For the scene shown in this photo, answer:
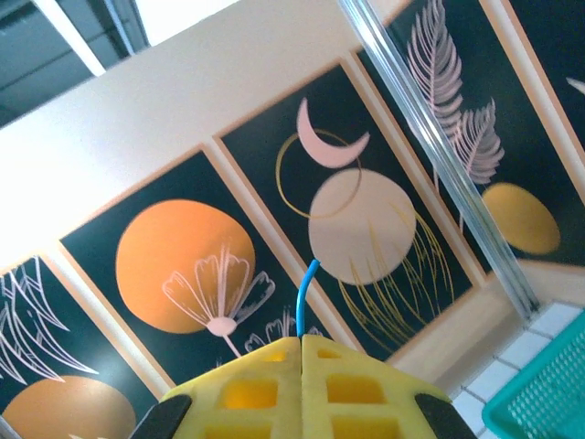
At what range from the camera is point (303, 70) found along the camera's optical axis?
0.753 m

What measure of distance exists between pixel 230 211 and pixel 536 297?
75.9cm

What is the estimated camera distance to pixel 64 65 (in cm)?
358.2

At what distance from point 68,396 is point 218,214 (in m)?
0.434

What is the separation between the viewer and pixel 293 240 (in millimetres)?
760

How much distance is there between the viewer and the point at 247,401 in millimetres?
74

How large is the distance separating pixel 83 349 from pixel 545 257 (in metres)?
0.949

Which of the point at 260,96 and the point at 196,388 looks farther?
the point at 260,96

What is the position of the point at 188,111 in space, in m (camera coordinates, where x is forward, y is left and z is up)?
(0.695, 0.200, 0.216)

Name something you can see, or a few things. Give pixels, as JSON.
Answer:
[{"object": "blue cord", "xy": [302, 297]}]

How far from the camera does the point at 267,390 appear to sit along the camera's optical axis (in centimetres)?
7.1

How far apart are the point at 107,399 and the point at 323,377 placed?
30.17 inches

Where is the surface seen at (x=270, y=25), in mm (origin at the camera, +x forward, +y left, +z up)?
(730, 45, 403)

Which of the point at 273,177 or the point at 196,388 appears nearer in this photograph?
the point at 196,388

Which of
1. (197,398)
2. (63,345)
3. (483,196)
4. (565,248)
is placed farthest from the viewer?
(483,196)

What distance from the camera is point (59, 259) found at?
64.6cm

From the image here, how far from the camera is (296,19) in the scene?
2.444ft

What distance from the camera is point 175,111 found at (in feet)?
2.259
